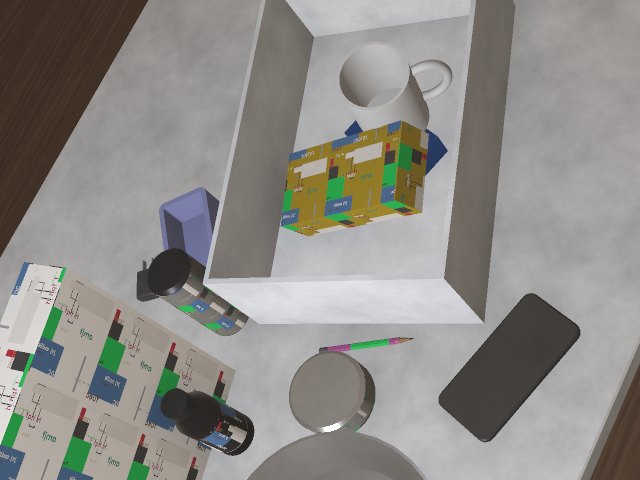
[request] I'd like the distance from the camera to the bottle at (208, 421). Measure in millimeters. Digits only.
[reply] 1040
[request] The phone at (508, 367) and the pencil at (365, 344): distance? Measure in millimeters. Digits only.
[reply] 157
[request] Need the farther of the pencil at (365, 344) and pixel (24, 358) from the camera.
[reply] pencil at (365, 344)
